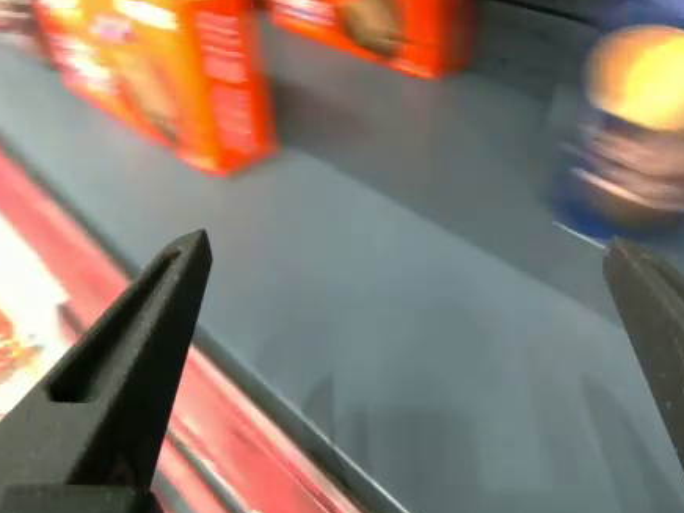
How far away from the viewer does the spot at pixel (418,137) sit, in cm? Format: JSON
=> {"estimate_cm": 32}
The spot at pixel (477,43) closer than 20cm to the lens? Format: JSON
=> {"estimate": false}
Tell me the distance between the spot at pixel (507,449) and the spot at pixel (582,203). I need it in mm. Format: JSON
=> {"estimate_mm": 136}
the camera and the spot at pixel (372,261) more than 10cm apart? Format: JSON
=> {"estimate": true}
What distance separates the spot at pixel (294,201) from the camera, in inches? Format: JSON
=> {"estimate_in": 11}
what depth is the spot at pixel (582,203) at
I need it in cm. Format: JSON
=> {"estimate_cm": 26}
